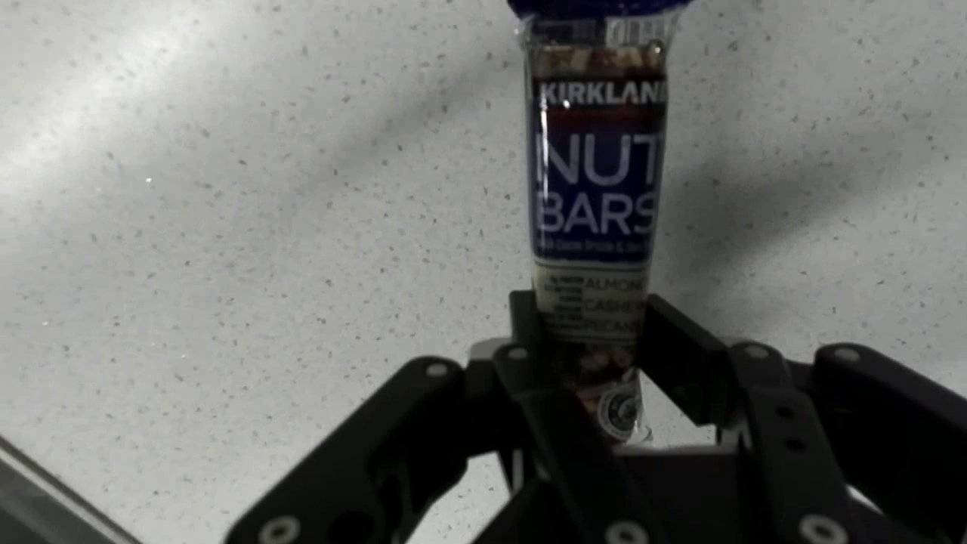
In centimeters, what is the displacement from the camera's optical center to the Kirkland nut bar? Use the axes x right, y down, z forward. (2.3, -4.8, 11.9)
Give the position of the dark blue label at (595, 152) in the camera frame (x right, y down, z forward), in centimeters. (2.4, -2.6, 12.6)
